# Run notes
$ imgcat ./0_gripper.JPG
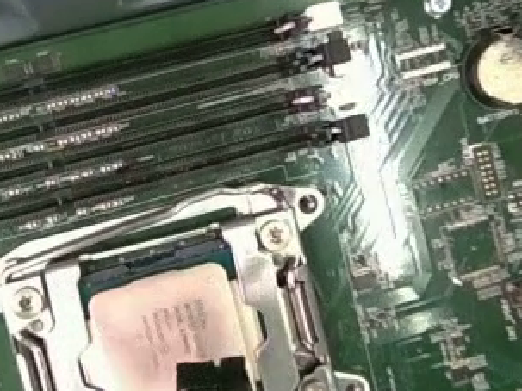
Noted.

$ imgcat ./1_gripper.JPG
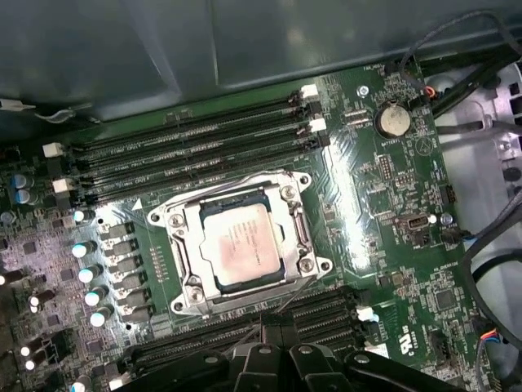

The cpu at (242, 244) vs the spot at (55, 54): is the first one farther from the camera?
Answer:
yes
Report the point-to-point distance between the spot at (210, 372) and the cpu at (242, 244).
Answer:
0.100 m
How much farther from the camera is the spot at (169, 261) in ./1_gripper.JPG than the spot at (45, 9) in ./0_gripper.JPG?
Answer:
0.047 m
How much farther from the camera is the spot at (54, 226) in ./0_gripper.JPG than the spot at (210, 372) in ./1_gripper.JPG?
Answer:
0.087 m
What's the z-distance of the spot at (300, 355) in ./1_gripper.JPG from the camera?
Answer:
0.108 m
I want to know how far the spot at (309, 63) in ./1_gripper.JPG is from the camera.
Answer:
0.191 m
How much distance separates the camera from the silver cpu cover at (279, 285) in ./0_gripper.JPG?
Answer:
0.194 m
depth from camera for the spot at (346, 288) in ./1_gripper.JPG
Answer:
0.202 m
